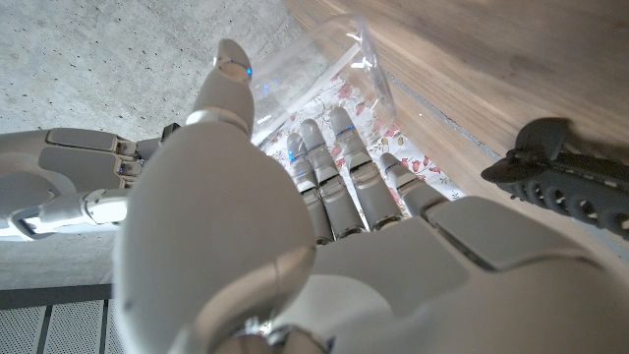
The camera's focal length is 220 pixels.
Input: Say which is more distant from the camera: the surface at (481, 131) or the surface at (142, 133). Format: JSON
Output: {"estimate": "surface at (142, 133)"}
Input: distance camera the surface at (112, 58)
Answer in mm. Format: JSON
Output: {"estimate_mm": 587}
Input: What's the range from the camera to the surface at (75, 41)? Answer in mm. Format: JSON
Output: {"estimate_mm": 537}
Input: Looking at this photo, would you say the surface at (425, 30) is nearer to the camera than the surface at (551, 25)? Format: JSON
Output: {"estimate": false}
Input: Tell me how far into the scene the surface at (110, 121) sits, measured from the camera. Answer in mm. Format: JSON
Output: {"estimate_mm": 687}
